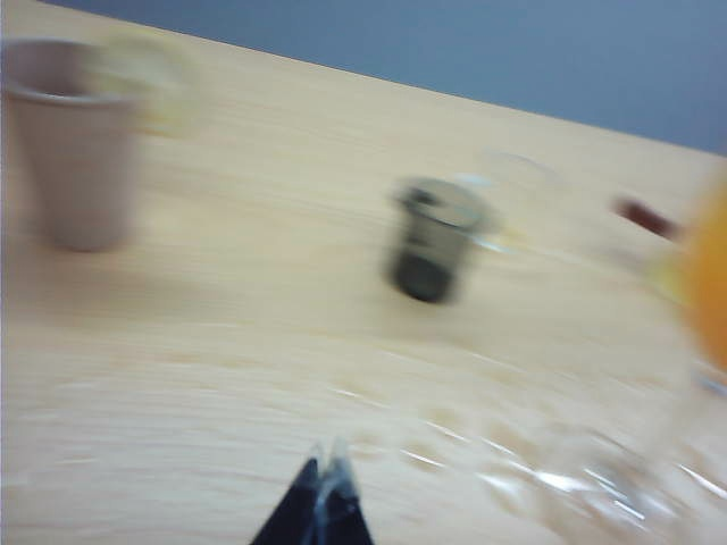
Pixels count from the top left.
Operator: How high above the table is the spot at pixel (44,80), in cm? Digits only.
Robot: 7.4
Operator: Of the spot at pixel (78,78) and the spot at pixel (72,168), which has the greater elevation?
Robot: spot at pixel (78,78)
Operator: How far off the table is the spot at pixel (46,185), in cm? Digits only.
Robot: 4.3
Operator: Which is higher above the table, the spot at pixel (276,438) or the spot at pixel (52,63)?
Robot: spot at pixel (52,63)
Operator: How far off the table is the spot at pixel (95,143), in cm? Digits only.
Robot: 7.1
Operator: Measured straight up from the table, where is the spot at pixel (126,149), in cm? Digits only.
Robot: 6.4
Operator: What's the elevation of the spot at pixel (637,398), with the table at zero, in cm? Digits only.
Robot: 0.0
